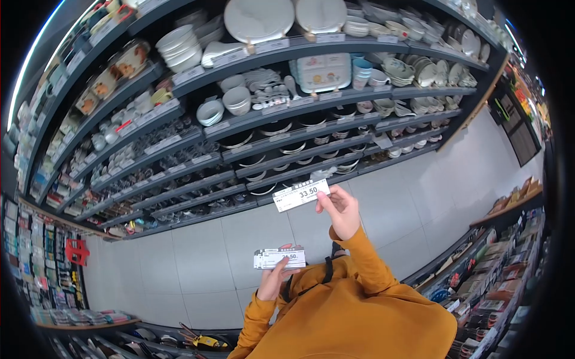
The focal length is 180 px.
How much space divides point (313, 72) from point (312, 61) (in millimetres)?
50

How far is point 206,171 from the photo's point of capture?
42.02 inches

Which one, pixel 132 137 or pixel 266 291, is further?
pixel 132 137

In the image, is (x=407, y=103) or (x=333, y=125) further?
(x=407, y=103)

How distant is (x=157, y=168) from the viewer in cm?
91.8

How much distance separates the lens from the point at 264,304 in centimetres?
34.8

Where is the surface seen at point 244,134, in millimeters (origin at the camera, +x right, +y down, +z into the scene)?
(-166, -244, 890)

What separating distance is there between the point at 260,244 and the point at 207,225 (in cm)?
53.8

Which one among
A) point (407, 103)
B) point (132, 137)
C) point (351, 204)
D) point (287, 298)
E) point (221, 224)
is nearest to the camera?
point (351, 204)

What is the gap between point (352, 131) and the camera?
104.2 cm

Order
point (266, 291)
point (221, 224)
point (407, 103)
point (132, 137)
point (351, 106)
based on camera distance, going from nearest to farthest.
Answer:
point (266, 291) < point (132, 137) < point (351, 106) < point (407, 103) < point (221, 224)

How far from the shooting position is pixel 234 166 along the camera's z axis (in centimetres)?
103.4

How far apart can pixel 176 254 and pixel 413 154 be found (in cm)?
263.0

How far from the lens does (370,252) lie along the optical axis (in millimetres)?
313

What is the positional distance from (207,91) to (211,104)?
17.1cm

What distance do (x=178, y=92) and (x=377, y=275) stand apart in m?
0.734

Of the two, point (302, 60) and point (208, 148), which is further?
point (208, 148)

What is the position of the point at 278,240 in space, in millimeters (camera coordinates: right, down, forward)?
(11, 484, 1513)

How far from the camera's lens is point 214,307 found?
127.2cm

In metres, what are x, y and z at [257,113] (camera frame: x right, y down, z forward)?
(-0.077, -0.276, 0.685)

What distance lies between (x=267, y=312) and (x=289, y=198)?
0.274 metres

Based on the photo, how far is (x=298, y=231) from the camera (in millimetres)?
1531

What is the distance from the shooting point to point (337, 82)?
670 mm
